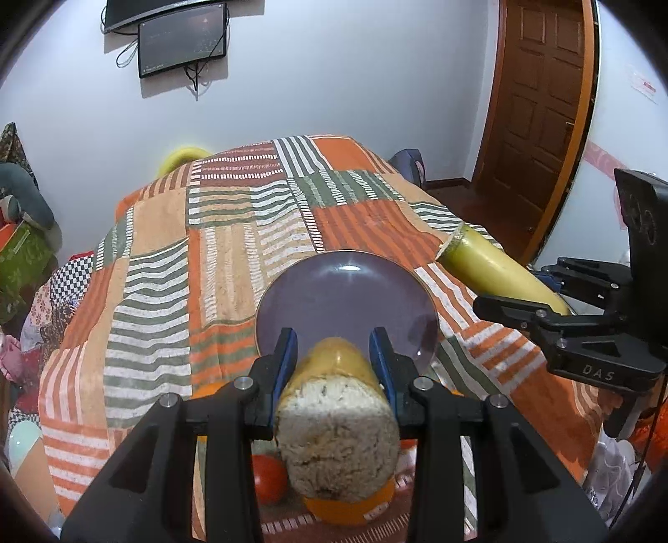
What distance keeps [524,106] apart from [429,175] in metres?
1.000

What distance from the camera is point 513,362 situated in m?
0.224

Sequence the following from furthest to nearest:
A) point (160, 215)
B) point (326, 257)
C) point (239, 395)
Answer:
point (160, 215) > point (326, 257) > point (239, 395)

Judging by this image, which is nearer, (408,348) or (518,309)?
(518,309)

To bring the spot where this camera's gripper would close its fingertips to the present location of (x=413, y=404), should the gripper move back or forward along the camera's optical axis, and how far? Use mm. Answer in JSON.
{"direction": "back", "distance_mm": 61}

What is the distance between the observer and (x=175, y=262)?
33.6cm

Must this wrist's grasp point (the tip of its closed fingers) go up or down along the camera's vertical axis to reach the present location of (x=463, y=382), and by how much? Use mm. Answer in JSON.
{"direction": "down", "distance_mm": 79}

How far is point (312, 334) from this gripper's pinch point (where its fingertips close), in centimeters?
13.4

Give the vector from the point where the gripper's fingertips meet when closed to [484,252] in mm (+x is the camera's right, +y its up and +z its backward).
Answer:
(98, 46, -16)

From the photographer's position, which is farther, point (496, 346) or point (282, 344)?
point (496, 346)

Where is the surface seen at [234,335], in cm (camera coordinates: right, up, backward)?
(-11.1, -7.2, -26.1)

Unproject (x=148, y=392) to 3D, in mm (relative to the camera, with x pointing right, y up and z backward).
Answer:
(-202, -132, -199)

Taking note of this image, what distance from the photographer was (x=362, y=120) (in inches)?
50.86

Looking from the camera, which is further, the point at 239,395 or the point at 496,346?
the point at 496,346

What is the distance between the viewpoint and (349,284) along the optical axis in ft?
0.990

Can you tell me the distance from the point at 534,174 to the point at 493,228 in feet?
1.793

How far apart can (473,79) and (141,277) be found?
224.2 cm

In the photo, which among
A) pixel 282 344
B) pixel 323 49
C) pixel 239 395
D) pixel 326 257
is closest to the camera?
pixel 239 395

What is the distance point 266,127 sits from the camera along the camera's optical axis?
109.6cm

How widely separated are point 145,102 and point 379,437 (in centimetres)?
133.3

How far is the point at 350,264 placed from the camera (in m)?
0.317

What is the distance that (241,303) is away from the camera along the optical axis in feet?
0.971

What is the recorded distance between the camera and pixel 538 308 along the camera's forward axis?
114 mm

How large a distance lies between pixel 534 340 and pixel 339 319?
19.6 centimetres

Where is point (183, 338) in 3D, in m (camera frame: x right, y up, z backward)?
(-0.178, -0.082, -0.258)

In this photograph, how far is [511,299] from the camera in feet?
0.425

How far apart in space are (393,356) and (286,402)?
45 millimetres
